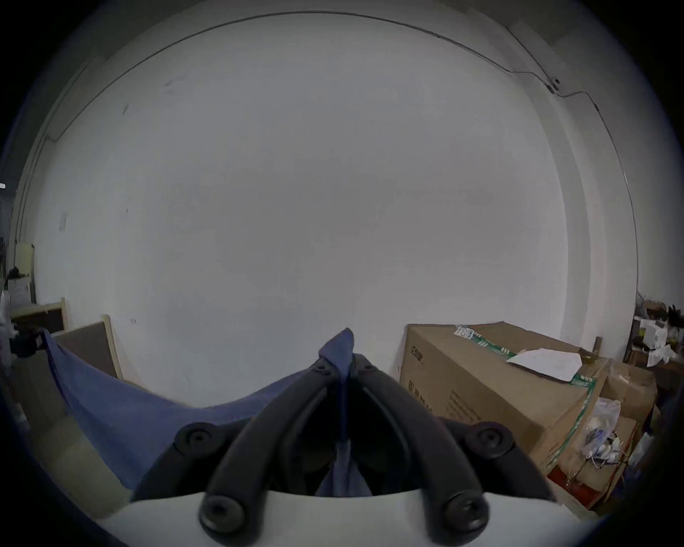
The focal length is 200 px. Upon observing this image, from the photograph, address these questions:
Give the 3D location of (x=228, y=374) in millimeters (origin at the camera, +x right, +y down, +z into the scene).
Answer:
(-459, 406, 673)

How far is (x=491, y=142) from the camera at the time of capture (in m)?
0.712

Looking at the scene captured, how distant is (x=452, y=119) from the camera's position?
27.27 inches

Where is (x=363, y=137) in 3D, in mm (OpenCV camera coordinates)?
(85, -537, 678)

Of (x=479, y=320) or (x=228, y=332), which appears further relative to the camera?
(x=479, y=320)

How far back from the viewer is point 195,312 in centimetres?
65.3

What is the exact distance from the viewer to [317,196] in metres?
0.680

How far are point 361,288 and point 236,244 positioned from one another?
1.571ft

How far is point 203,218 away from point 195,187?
151mm

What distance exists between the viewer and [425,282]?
72.4 centimetres

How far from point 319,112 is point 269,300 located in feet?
2.551

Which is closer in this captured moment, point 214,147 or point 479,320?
point 214,147

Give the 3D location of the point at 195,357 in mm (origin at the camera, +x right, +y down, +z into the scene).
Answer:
(-613, 349, 656)

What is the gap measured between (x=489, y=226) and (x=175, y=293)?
1373 millimetres

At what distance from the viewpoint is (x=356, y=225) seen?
0.697 m

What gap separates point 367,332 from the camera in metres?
0.721

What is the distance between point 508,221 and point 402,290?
664 mm

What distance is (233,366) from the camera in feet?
2.215

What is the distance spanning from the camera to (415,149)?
0.692 meters

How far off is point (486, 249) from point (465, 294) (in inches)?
8.86

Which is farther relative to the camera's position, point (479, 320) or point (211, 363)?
point (479, 320)
